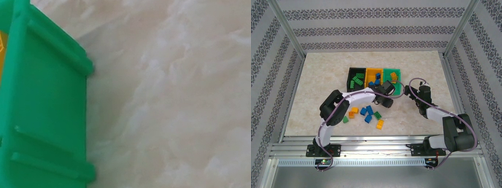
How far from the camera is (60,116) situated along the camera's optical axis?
7.76 inches

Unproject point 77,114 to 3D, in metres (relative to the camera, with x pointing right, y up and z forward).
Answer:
(-0.036, -0.016, 0.220)

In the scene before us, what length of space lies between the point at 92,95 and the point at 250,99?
123 mm

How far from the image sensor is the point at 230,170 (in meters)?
0.153

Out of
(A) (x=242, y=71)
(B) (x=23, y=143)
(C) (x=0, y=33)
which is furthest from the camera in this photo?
(C) (x=0, y=33)

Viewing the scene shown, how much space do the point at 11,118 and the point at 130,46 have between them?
0.118 m

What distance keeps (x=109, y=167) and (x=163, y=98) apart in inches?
2.36

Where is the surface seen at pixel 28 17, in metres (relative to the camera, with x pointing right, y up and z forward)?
(-0.063, 0.050, 0.192)

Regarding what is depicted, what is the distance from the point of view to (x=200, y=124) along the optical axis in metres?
0.175

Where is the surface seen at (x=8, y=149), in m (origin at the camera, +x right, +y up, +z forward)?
(-0.056, -0.027, 0.142)

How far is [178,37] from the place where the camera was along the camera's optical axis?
21.4 cm

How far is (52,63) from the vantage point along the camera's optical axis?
20.8 centimetres

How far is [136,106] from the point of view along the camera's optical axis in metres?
0.208

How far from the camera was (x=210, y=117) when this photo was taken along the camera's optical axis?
17.3cm

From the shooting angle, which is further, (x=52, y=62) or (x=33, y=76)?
(x=52, y=62)

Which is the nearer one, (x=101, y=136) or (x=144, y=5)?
(x=101, y=136)

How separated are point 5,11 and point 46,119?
0.093 meters

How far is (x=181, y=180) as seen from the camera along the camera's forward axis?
0.546 ft

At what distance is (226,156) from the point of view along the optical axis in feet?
0.518

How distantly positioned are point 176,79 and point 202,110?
32mm

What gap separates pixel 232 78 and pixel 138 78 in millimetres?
70

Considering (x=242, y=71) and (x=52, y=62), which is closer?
(x=242, y=71)

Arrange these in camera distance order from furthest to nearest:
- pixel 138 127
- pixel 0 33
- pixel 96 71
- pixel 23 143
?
pixel 96 71 > pixel 0 33 > pixel 138 127 > pixel 23 143
